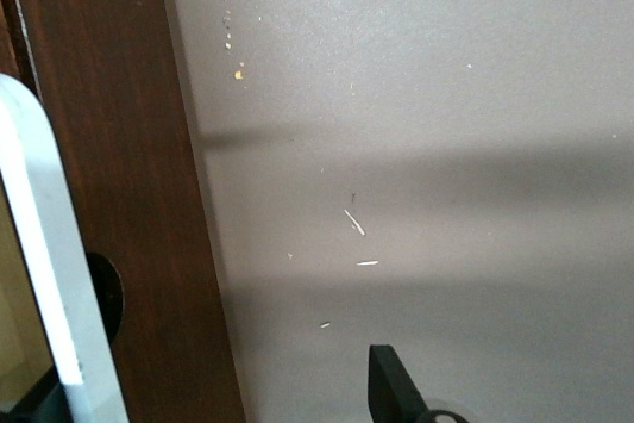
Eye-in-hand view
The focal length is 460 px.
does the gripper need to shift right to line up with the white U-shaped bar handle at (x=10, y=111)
nope
